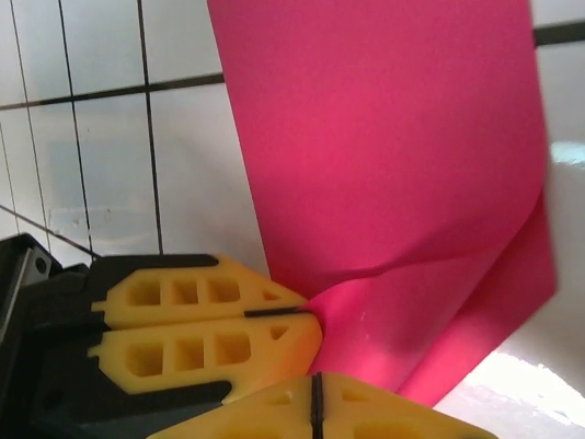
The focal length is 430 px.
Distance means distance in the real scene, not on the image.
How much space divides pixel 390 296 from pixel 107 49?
0.646ft

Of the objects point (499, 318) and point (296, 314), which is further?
point (296, 314)

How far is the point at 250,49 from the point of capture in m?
0.150

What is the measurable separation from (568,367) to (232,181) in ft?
0.405

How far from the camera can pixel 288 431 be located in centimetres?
6.5

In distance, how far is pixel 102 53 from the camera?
23.4cm

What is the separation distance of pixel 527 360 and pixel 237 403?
0.068 meters

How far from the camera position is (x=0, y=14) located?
0.355 meters

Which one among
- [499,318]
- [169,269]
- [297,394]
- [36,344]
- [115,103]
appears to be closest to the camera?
[297,394]

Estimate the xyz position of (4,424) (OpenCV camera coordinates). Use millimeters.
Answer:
(-70, 50, 105)

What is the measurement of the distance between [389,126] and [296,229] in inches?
1.94

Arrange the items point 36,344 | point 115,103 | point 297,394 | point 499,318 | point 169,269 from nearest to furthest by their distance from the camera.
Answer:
point 297,394, point 499,318, point 36,344, point 169,269, point 115,103

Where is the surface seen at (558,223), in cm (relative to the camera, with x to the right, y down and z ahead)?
(5.6, 0.1, 8.8)

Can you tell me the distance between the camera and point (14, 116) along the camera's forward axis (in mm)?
378

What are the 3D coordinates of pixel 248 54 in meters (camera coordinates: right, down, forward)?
(-0.015, -0.056, 0.151)

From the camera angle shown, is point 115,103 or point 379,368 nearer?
point 379,368

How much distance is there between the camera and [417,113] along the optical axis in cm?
10.8

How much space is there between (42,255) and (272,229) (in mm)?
86

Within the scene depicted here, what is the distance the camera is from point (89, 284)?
0.441ft

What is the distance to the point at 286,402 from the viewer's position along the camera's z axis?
0.249ft

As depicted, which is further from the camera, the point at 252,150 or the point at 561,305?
the point at 252,150

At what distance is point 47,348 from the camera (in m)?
0.123
